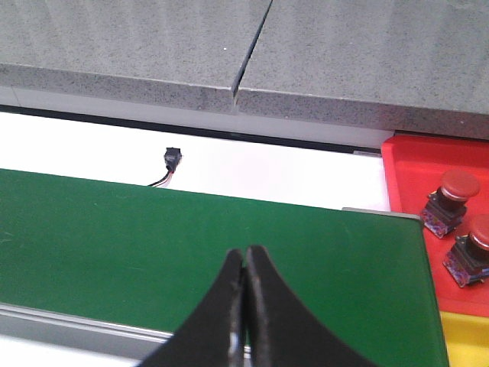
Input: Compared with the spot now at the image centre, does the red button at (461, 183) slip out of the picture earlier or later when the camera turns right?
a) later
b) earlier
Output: a
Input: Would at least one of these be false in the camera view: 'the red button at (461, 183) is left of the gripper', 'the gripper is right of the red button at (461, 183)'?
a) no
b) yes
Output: b
